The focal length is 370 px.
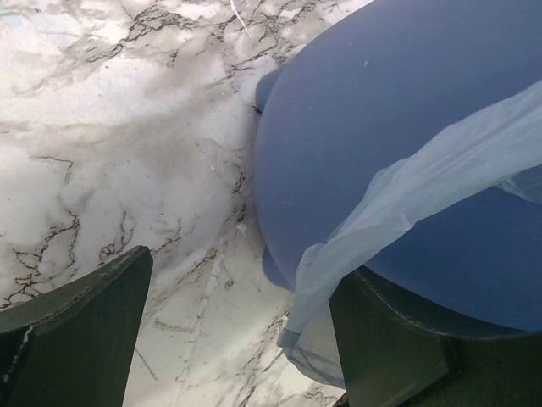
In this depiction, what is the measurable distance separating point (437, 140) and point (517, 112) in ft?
0.06

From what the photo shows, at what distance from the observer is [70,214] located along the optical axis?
6.80 inches

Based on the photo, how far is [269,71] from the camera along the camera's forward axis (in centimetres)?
25.0

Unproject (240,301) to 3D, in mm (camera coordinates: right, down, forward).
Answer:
(-20, 64, 238)

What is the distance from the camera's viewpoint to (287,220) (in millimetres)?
174

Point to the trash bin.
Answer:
(417, 127)

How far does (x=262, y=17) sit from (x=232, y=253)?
158 mm

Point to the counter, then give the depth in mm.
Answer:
(19,153), 159 mm

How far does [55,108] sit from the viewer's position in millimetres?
168

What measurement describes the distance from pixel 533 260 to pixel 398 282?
0.04 m

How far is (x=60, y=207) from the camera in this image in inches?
6.68

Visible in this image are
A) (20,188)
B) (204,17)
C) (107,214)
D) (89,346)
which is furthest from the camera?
(204,17)

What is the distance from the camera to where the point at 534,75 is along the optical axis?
98 mm

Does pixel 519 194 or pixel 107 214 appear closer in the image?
pixel 519 194

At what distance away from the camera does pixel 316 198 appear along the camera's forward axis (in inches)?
6.09

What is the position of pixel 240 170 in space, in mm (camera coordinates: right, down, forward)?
(-20, -21, 236)

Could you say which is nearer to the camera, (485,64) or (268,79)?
(485,64)

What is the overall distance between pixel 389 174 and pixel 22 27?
17.0 cm

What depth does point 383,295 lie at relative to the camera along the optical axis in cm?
9.4
